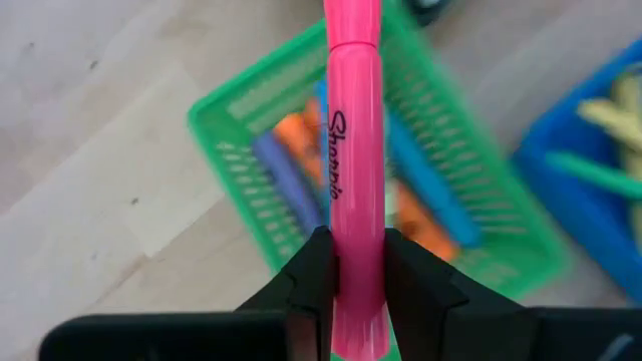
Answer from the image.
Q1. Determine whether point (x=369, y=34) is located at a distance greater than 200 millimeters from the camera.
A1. No

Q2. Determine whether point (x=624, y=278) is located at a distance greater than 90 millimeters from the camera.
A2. Yes

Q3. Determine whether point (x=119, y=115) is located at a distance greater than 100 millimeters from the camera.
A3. Yes

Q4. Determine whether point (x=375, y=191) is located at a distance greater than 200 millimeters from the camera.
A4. No

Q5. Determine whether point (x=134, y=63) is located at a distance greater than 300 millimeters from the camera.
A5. No

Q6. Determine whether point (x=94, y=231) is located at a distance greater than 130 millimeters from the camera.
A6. Yes

